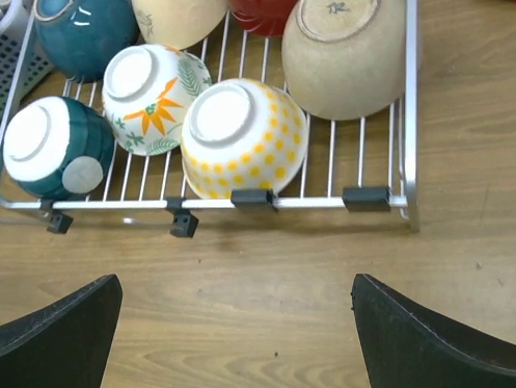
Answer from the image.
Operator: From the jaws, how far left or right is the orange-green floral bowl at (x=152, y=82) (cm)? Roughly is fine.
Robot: Maybe 8 cm left.
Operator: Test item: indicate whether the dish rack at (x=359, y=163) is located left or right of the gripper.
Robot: Right!
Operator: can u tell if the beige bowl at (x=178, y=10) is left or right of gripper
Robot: From what I can see, left.
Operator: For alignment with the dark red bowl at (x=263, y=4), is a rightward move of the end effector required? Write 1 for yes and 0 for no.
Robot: 1
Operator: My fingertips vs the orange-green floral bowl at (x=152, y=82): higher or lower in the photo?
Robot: In the photo, the fingertips appear lower than the orange-green floral bowl at (x=152, y=82).
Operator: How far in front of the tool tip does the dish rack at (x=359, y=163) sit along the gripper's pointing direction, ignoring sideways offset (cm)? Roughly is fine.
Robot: 21 cm ahead.
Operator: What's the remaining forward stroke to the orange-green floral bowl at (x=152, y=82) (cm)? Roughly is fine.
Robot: Roughly 26 cm.
